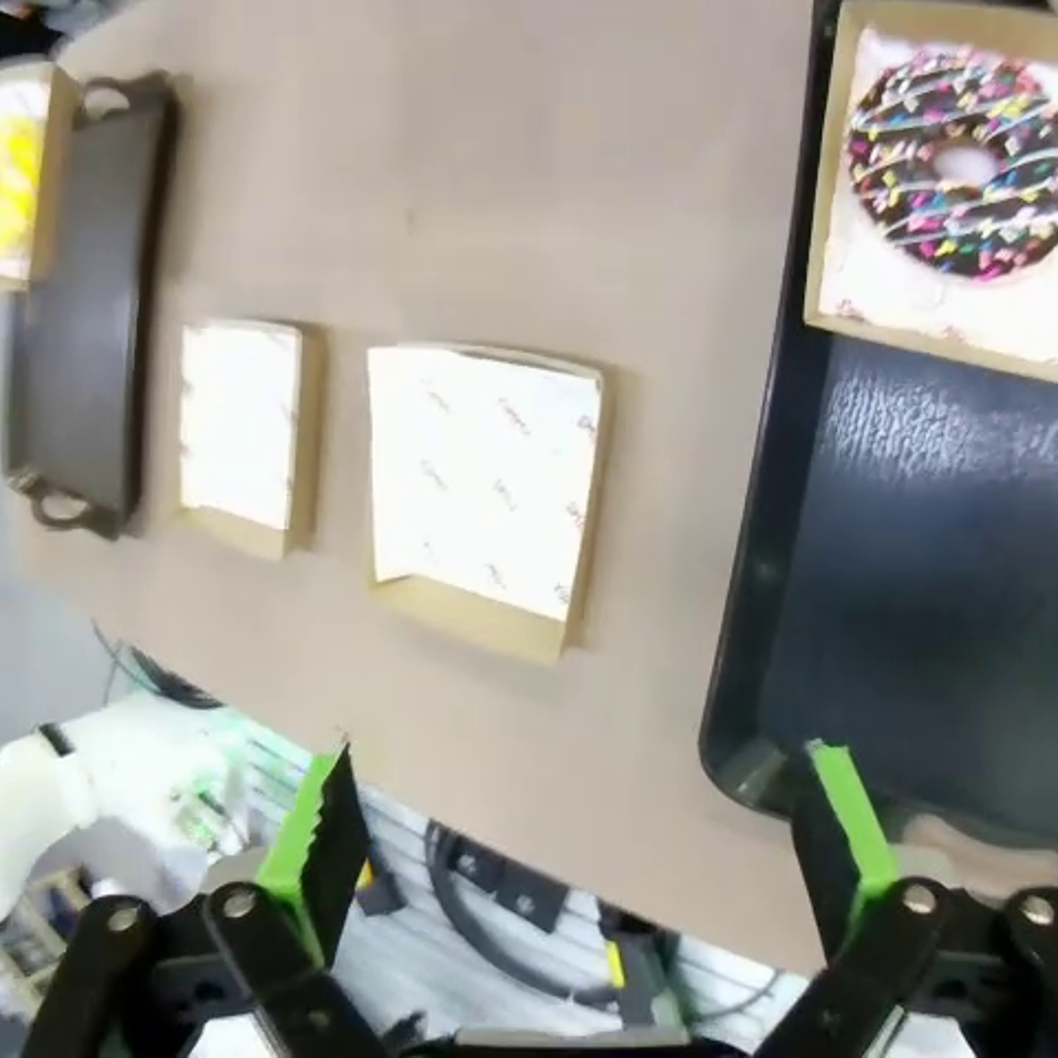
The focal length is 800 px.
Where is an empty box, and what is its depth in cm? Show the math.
Position in the image: (483, 486)
Opposite edges: (461, 636), (491, 347)
Size in the image = sqrt((491 - 461)^2 + (636 - 347)^2) = 291 px
Actual size: about 15.0 cm
Distance = focal length * actual size / size in the image = 800 * 15.0 / 291 = 41.2 cm
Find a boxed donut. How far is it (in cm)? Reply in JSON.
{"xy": [964, 166], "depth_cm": 24.1}
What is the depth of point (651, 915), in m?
0.412
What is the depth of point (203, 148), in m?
0.498
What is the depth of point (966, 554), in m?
0.302
